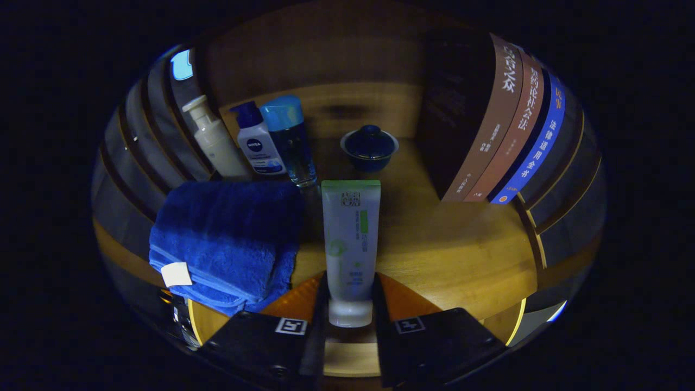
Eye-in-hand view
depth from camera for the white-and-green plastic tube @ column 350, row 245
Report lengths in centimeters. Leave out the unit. 10.7
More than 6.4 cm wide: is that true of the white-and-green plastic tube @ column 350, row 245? no
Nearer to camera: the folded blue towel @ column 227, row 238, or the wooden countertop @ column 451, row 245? folded blue towel
